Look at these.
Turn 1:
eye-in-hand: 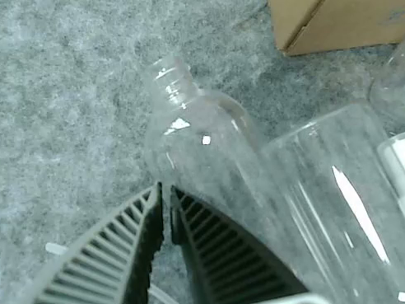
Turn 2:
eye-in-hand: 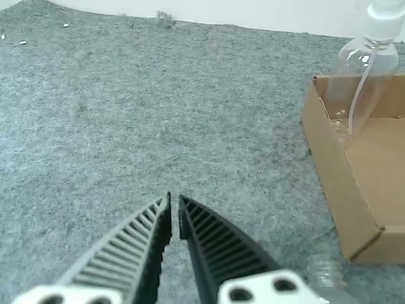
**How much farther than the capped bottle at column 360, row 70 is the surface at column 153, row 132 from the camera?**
~54 millimeters

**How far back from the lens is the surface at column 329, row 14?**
~368 millimeters

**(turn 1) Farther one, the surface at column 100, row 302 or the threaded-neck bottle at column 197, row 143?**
the threaded-neck bottle at column 197, row 143

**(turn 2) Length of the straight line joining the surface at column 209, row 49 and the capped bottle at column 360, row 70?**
~185 millimeters

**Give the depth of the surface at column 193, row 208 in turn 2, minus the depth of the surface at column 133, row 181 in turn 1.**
-37 millimeters

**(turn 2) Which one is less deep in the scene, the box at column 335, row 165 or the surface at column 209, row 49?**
the box at column 335, row 165

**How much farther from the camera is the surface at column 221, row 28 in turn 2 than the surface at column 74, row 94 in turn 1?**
219 millimeters

